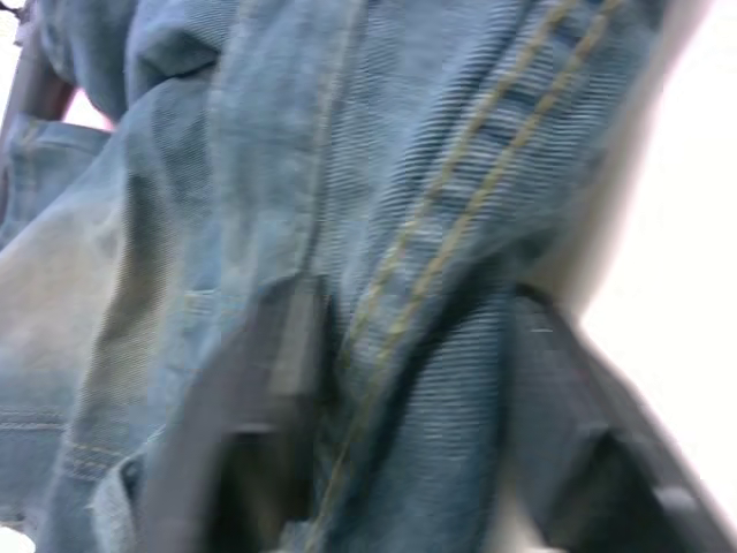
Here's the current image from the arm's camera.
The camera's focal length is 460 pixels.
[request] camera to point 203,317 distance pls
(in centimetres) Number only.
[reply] 13.4
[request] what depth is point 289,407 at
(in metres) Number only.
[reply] 0.059
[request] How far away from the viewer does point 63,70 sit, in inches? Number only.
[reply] 11.4
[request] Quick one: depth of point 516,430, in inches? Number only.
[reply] 2.9
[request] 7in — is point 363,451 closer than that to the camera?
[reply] Yes.
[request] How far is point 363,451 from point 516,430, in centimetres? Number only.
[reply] 2.6
